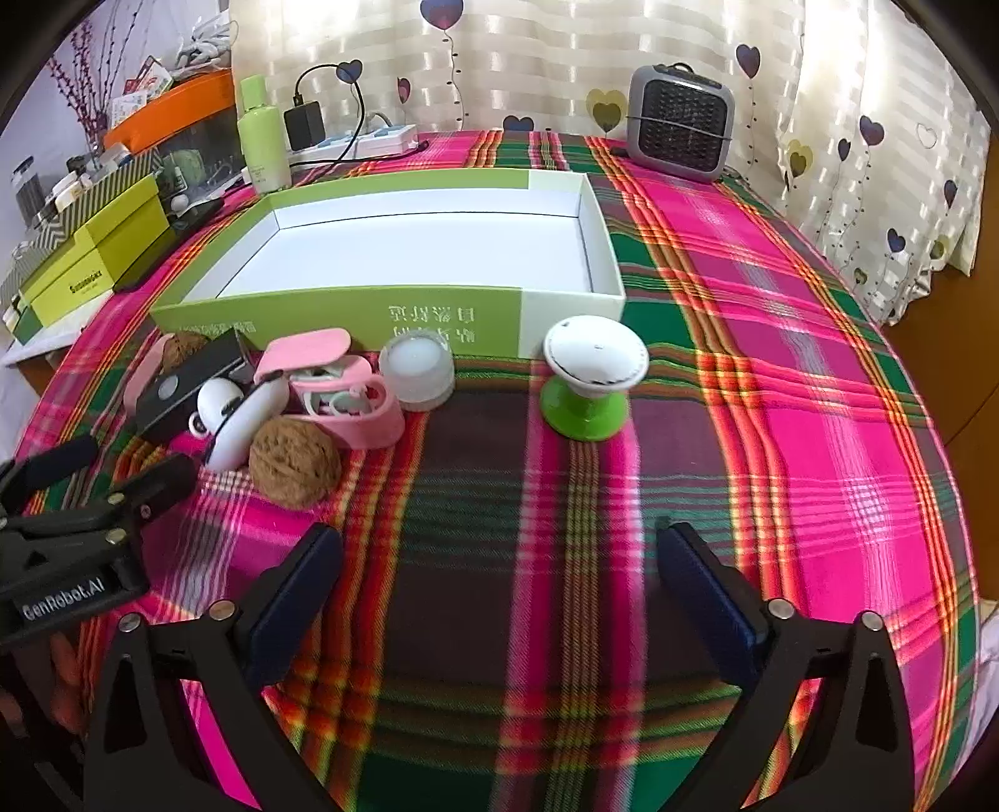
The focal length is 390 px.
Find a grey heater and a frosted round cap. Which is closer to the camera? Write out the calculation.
Grey heater: pixel (681, 122), depth ≈ 28.0 cm
Frosted round cap: pixel (418, 370), depth ≈ 13.3 cm
Comparison: 13.3 < 28.0
Closer: frosted round cap
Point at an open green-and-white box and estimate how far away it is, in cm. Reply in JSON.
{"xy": [436, 318], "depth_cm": 14.7}
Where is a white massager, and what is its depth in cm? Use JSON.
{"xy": [240, 422], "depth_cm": 11.1}
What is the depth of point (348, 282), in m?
0.195
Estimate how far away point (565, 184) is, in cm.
22.0
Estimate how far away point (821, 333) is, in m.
0.176
